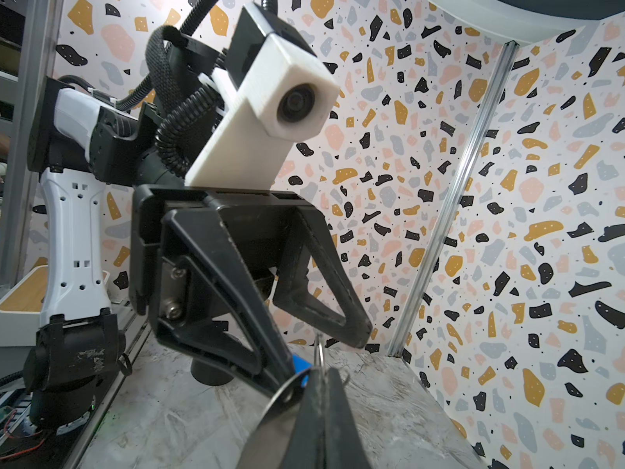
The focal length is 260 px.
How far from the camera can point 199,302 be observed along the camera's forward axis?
0.128 metres

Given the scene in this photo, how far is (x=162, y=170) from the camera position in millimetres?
188

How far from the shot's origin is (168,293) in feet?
0.407

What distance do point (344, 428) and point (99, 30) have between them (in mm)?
784

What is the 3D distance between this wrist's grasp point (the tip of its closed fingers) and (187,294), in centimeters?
7.2

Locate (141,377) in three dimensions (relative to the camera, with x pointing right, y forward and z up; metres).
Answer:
(-0.304, 0.486, -0.238)

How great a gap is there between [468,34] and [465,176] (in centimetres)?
37.7

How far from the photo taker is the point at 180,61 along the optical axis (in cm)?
17.2

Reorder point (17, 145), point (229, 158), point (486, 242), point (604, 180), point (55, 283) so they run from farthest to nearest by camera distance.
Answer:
point (486, 242) → point (17, 145) → point (604, 180) → point (55, 283) → point (229, 158)

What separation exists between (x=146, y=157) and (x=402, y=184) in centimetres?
71.0

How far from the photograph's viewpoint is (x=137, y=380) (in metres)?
0.477

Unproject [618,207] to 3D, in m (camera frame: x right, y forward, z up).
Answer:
(0.576, 0.468, 0.048)

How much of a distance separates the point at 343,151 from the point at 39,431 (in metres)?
0.735

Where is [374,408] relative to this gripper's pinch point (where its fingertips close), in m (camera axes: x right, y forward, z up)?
(0.139, 0.501, -0.320)

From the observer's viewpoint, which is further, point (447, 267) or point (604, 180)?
point (447, 267)

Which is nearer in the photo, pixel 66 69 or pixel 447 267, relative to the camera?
pixel 66 69

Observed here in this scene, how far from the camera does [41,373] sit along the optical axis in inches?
12.89

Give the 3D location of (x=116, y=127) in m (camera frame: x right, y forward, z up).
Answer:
(-0.160, 0.221, 0.082)

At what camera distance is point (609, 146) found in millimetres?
501

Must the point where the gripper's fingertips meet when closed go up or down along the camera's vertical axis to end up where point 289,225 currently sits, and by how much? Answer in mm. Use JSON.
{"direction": "up", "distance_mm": 55}

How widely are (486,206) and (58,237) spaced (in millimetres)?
900

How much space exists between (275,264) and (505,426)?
68.4 cm

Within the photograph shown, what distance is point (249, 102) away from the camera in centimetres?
11.2

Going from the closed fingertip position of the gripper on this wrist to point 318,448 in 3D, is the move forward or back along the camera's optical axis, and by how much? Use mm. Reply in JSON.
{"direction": "back", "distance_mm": 32}

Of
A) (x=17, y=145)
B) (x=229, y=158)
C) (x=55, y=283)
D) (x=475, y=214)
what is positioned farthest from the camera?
(x=475, y=214)

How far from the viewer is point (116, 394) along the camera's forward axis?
0.442 metres

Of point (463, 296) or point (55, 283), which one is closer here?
point (55, 283)
